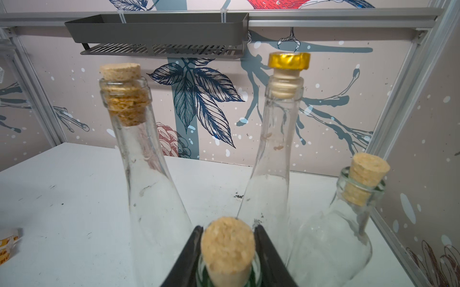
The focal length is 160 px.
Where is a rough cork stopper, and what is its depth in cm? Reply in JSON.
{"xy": [229, 274], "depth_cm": 6.1}
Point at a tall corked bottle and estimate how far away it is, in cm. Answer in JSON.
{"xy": [264, 208], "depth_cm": 16.5}
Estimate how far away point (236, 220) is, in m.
0.08
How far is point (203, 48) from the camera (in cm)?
34.0
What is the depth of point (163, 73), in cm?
53.5
